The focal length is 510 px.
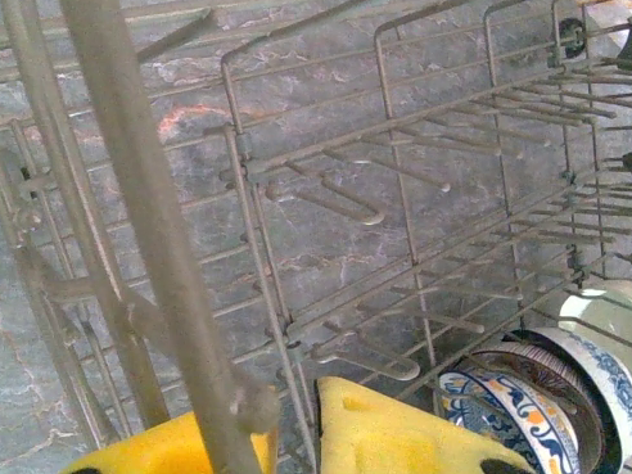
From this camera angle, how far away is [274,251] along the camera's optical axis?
335 mm

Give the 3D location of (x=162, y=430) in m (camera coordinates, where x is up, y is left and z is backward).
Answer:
(-0.028, 0.022, -0.072)

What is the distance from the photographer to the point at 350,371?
0.383m

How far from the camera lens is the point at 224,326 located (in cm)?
31.9

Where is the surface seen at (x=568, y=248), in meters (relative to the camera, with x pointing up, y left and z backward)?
(-0.011, -0.260, -0.528)

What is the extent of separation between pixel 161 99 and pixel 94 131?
1.65 inches

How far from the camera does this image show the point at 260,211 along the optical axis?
32.3cm

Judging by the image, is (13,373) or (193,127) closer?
(13,373)

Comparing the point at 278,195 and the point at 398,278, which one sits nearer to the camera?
the point at 278,195

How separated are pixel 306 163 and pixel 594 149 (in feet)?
1.148

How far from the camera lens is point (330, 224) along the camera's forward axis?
0.358 m

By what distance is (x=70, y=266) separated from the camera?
257 mm

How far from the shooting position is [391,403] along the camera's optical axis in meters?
0.081

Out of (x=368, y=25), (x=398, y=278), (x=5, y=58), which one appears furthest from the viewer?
(x=398, y=278)

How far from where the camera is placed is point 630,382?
37.6cm

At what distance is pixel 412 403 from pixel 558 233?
226 millimetres

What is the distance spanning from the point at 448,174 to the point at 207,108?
216mm
